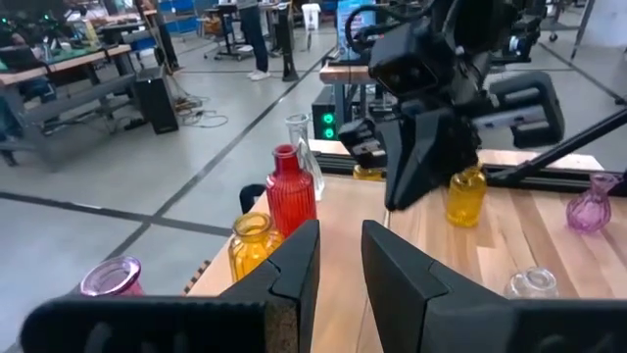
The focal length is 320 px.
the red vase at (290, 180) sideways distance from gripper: Left 4.0 cm.
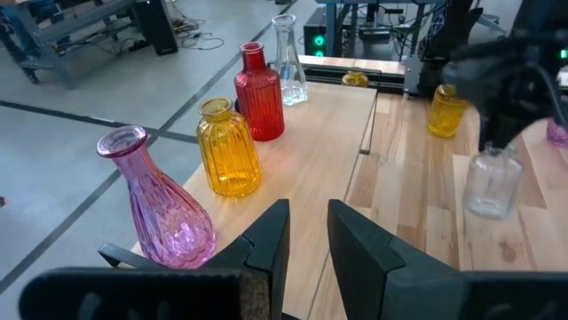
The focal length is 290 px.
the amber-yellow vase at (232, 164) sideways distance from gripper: Left 6.9 cm.
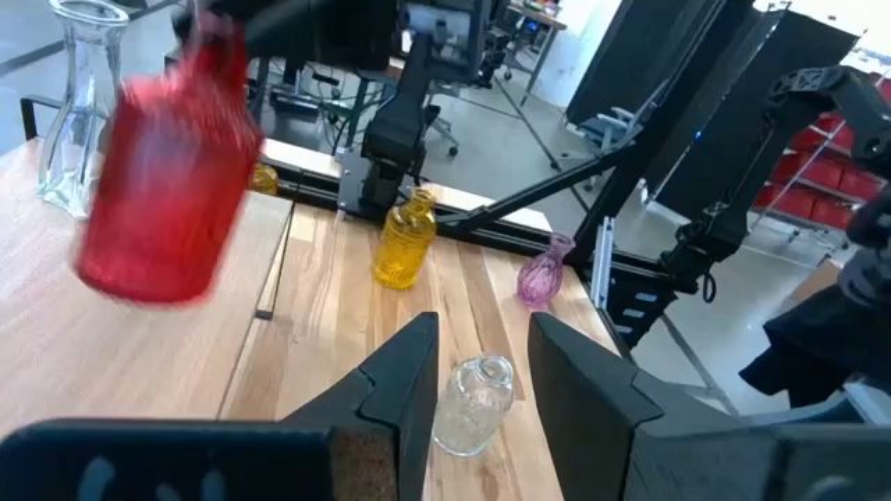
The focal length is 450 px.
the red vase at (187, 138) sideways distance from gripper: Left 11.5 cm.
